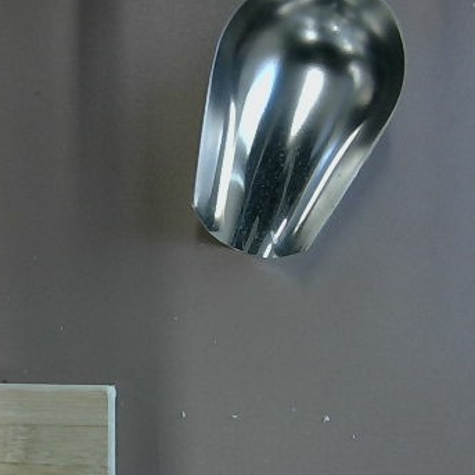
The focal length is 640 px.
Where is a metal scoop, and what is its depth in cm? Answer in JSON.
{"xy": [308, 69], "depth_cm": 33.9}
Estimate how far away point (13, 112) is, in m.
0.38
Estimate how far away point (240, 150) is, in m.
0.34
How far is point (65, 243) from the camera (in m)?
0.37
